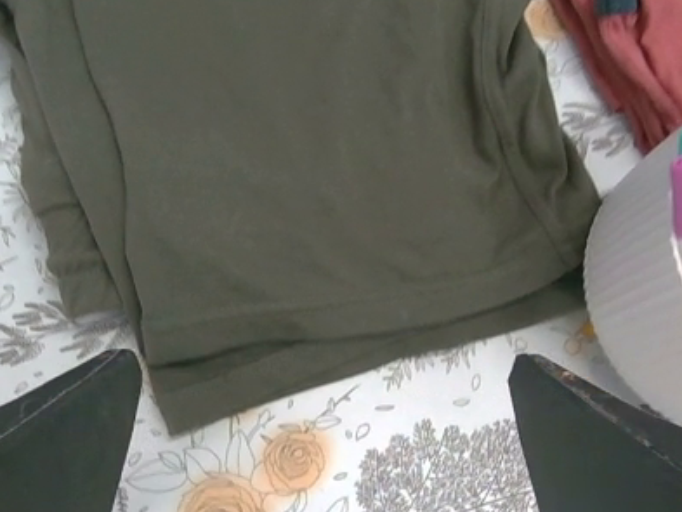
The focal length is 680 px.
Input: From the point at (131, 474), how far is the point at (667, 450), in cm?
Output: 24.8 cm
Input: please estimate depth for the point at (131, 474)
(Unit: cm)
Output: 28.8 cm
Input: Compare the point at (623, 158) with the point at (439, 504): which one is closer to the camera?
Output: the point at (439, 504)
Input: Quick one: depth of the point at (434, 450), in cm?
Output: 30.9 cm
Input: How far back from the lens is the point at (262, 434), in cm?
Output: 30.1 cm
